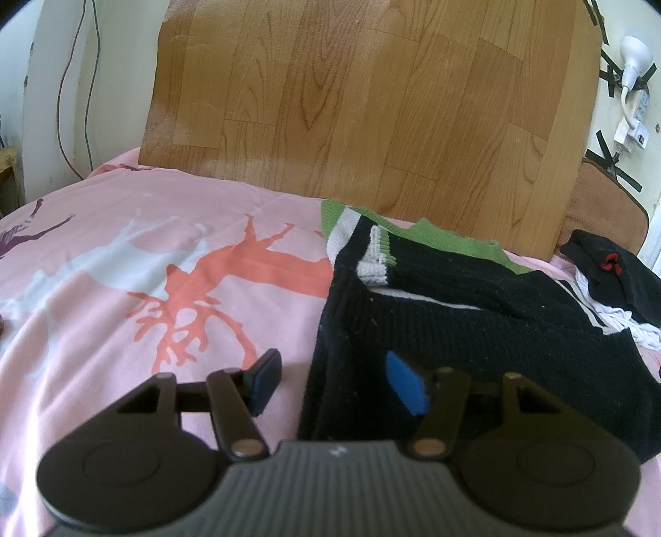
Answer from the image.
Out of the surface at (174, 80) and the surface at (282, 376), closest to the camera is the surface at (282, 376).
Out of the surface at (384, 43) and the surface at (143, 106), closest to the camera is the surface at (384, 43).
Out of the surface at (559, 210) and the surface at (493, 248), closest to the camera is the surface at (493, 248).
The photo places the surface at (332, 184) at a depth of 47 cm.
